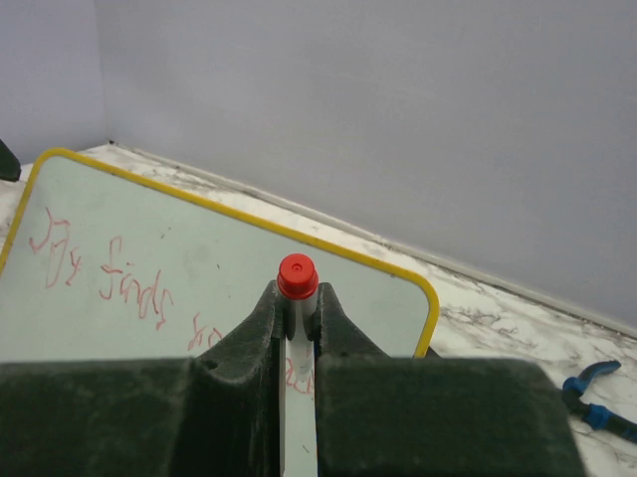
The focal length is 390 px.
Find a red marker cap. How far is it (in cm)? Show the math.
Location: (297, 280)
Opposite edges: (297, 253), (297, 299)
Apparent span = 299 - 253 = 46 px
True span ≈ 1.3 cm
Depth = focal length · true span / apparent span = 390 · 1.3 / 46 = 11.0 cm
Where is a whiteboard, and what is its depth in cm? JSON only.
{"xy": [124, 267], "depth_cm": 26.0}
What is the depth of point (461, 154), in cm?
58.2
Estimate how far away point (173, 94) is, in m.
0.733
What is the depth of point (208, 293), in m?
0.246
